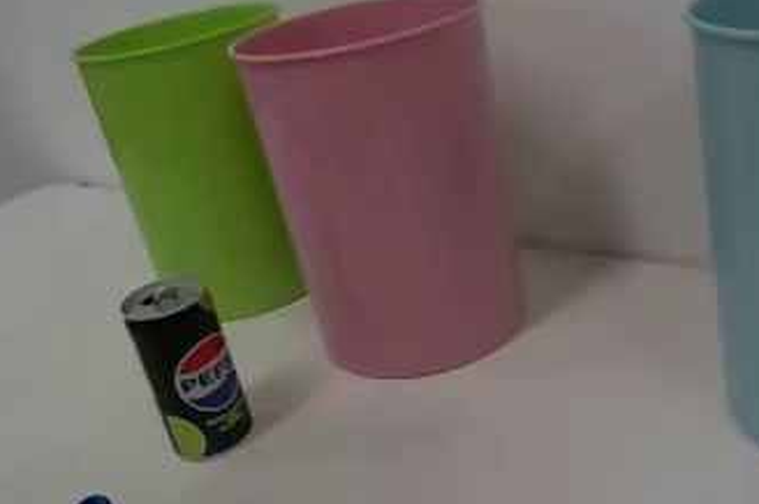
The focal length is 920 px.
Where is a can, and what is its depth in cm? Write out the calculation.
Pixel: (193, 380)
Endpoints: (157, 280), (218, 455)
Size in pixels = sqrt((218 - 157)^2 + (455 - 280)^2) = 185 px
True size: about 11.3 cm
Depth = focal length * true size / size in pixels = 920 * 11.3 / 185 = 56.2 cm
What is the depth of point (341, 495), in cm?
50.2
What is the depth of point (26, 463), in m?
0.586
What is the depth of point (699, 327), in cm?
59.5
